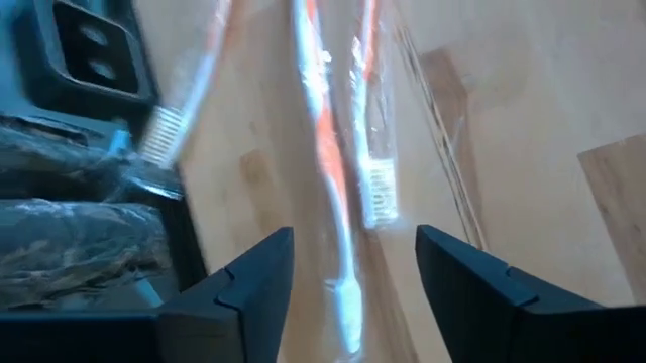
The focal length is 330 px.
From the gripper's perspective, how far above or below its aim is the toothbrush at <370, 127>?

up 1.0 in

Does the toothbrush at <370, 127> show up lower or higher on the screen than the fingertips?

higher

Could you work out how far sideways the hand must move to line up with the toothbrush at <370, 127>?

right 0.3 in

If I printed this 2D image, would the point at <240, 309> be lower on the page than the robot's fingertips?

yes

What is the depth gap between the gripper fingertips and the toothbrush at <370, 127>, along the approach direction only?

2.1 in

